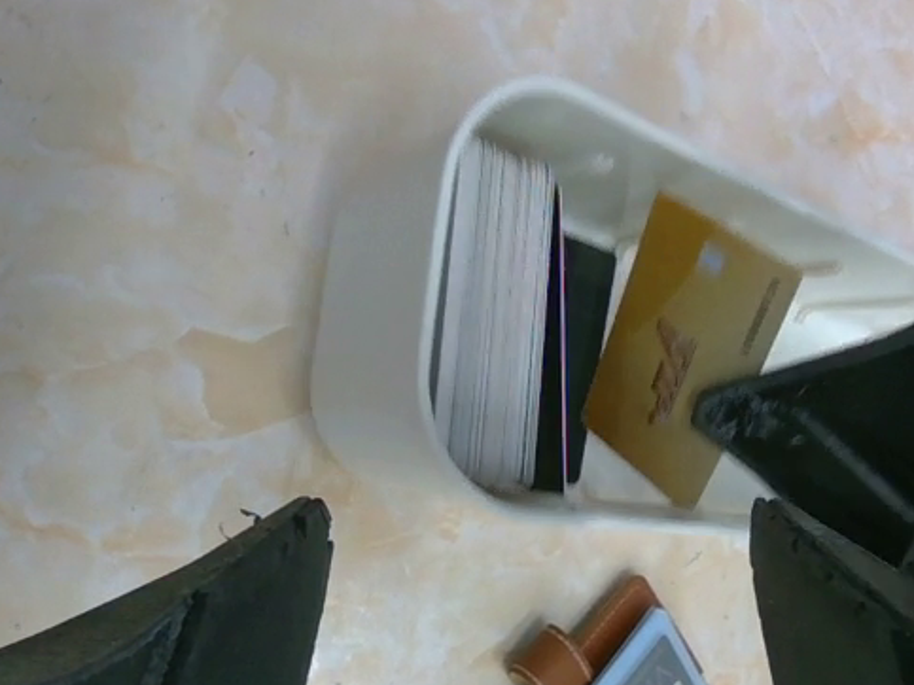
The gold card at x=704, y=301 — left of the gripper or not? Answer in JSON.
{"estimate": false}
How far do the arm's fingertips sit from the brown wallet at x=561, y=661? Give it in centimetres. Roughly is fine. Answer in JSON.
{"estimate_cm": 14}
Give the along-axis distance from the fingertip plane to the gold card at x=704, y=301. Give it in centimetres. Roughly is fine. Answer in JSON.
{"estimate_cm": 9}
